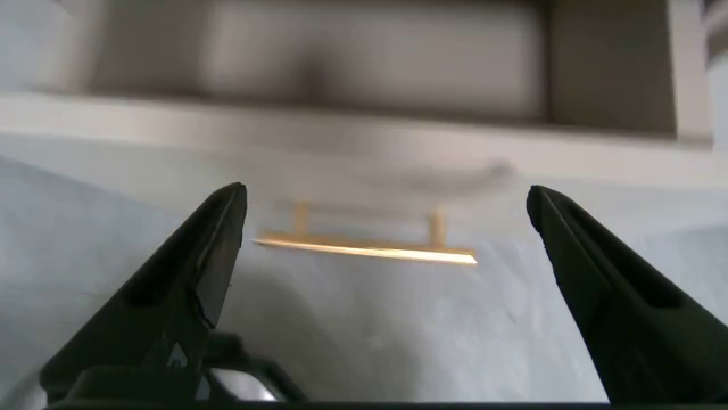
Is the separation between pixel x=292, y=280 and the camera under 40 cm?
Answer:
Nope
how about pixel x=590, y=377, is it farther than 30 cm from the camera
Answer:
Yep
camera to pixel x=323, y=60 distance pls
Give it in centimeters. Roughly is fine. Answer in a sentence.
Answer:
Pixel x=323, y=60 appears at a camera distance of 34 cm.
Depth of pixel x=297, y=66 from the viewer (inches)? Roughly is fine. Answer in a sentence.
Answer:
In camera coordinates, pixel x=297, y=66 has a depth of 14 in.
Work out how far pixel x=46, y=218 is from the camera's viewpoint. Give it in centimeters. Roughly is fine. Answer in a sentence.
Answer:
Seen from the camera, pixel x=46, y=218 lies at a depth of 70 cm.
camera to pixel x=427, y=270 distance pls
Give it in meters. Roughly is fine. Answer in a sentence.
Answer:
Seen from the camera, pixel x=427, y=270 lies at a depth of 0.67 m.
